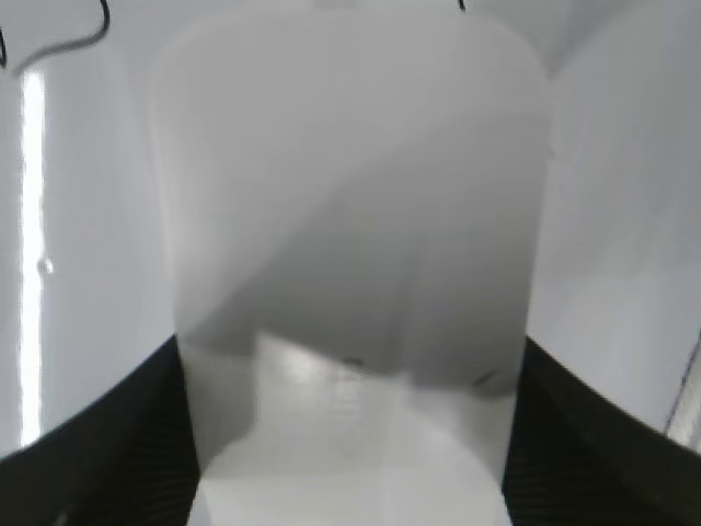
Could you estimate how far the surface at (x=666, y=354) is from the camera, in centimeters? Somewhere near 20 centimeters.
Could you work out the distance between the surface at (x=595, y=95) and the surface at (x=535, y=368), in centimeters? Estimated: 12 centimeters.
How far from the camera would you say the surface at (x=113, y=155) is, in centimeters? The surface at (x=113, y=155) sits about 19 centimeters away.
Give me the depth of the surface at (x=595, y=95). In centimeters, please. Maybe 18 centimeters.
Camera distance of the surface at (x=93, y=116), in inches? Roughly 7 inches.
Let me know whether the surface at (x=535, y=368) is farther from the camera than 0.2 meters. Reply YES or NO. NO
